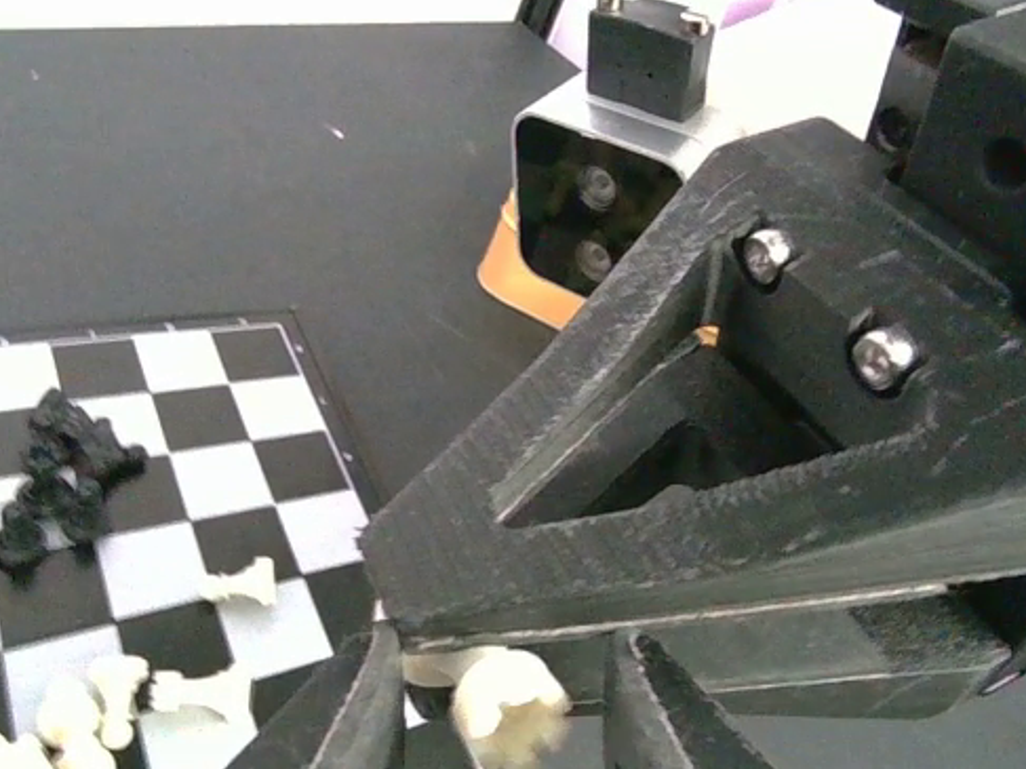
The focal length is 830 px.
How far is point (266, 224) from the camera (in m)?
0.450
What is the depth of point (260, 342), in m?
0.367
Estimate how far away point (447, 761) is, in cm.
26.9
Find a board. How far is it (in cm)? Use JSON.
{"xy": [255, 472], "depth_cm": 32.0}
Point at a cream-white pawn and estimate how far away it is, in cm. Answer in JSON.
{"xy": [114, 675], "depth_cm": 23.8}
